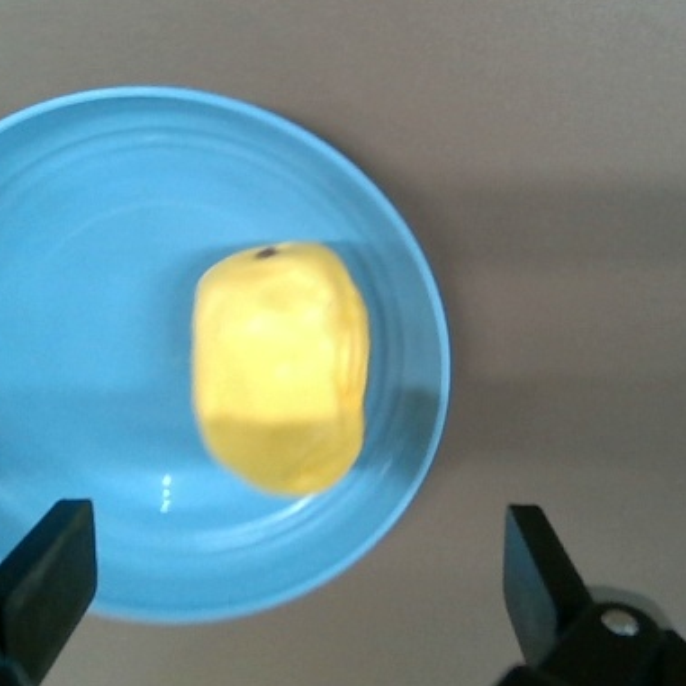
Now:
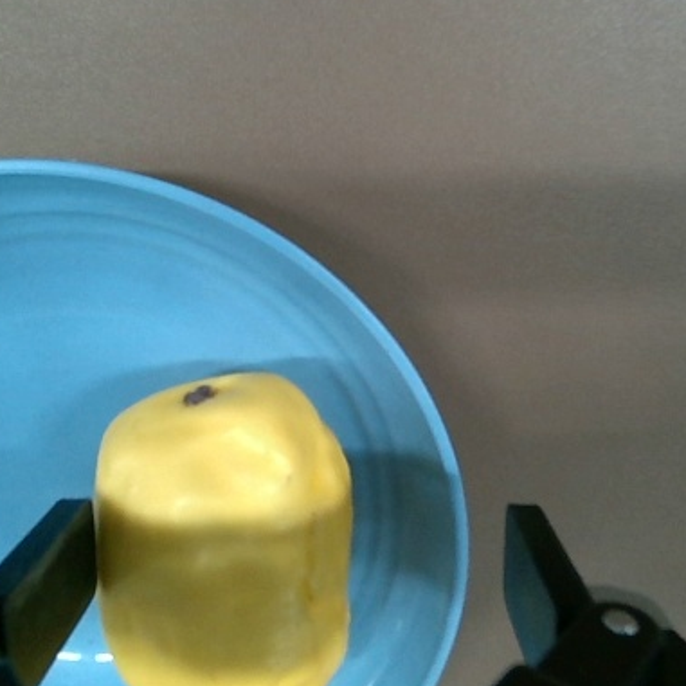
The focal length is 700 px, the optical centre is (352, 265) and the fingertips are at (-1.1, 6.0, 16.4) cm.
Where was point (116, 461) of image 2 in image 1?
[211, 292]
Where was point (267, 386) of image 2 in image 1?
[314, 248]
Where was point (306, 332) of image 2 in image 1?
[339, 221]
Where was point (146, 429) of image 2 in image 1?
[232, 272]
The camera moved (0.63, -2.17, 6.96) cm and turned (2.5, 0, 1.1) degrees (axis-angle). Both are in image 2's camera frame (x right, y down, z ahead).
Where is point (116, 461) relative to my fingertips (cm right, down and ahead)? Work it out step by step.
In image 1: (211, 292)
Lens distortion: small
Corrected for the turn = (211, 292) rotated by (-2.5, 0, -1.1) degrees = (211, 325)
Disparity in y = 325 − 461 = -136 px
Pixels from centre = 325 − 265 = 60 px
Depth = (focal length × move down − pixels from centre × move ahead) ÷ disparity = (700 × (-2.17) − 60 × 6.96) ÷ (-136) = (-1519 − 417.6) ÷ (-136) = -1936.6 ÷ (-136) = 14.2 cm
Right of the camera = (x − centre x) × depth ÷ focal length = (116 − 352) × 14.2 ÷ 700 = -4.8 cm
Down from the camera = (y − centre y) × depth ÷ focal length = (461 − 265) × 14.2 ÷ 700 = 4.0 cm
From the fingertips = (right, down, depth) − fingertips = (-4.8, 4.0, 14.2) − (-1.1, 6.0, 16.4) = (-3.7, -2.0, -2.2) cm
Would closing now pinch that exact spot? no
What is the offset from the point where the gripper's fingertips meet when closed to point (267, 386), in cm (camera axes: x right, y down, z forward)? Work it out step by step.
In image 1: (314, 248)
Lens distortion: small
Corrected for the turn = (314, 248) rotated by (-2.5, 0, -1.1) degrees = (314, 279)
Disparity in y = 279 − 386 = -107 px
Pixels from centre = 279 − 265 = 14 px
Depth = (focal length × move down − pixels from centre × move ahead) ÷ disparity = (700 × (-2.17) − 14 × 6.96) ÷ (-107) = (-1519 − 97.44) ÷ (-107) = -1616.44 ÷ (-107) = 15.1 cm
Right of the camera = (x − centre x) × depth ÷ focal length = (267 − 352) × 15.1 ÷ 700 = -1.8 cm
Down from the camera = (y − centre y) × depth ÷ focal length = (386 − 265) × 15.1 ÷ 700 = 2.6 cm
From the fingertips = (right, down, depth) − fingertips = (-1.8, 2.6, 15.1) − (-1.1, 6.0, 16.4) = (-0.7, -3.4, -1.3) cm
Would closing now pinch that exact spot? no
